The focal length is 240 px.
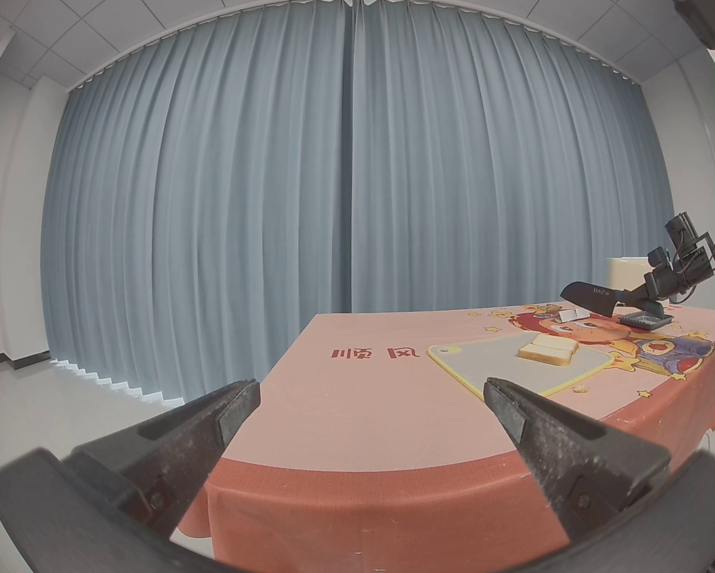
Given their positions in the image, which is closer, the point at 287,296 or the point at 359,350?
the point at 359,350

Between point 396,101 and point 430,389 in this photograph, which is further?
point 396,101

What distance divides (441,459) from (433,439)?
0.025m

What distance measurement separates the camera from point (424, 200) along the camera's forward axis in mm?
1171

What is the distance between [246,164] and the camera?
1.156 meters

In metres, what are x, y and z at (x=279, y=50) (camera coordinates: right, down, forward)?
(-0.497, -1.448, 1.038)

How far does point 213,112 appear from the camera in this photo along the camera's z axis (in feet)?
3.580

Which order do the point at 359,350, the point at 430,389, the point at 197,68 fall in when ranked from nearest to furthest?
the point at 430,389, the point at 359,350, the point at 197,68

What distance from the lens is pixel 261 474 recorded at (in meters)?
0.147

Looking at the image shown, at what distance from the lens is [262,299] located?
120.8 centimetres

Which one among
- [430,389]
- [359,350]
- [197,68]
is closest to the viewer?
[430,389]

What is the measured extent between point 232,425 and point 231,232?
1.317m

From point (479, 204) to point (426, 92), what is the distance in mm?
732

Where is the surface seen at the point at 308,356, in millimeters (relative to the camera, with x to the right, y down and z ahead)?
(-79, 116, 386)

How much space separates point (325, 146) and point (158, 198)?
107.5 centimetres

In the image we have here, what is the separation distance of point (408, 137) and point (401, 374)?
126.0 centimetres

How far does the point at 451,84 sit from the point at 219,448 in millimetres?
1743

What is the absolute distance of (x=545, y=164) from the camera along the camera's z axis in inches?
44.00

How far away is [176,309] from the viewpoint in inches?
47.83

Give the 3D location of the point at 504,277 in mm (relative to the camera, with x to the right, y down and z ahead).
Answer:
(813, -36, 1201)

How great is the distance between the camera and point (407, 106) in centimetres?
112.7

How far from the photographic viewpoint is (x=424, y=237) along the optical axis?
1196 millimetres
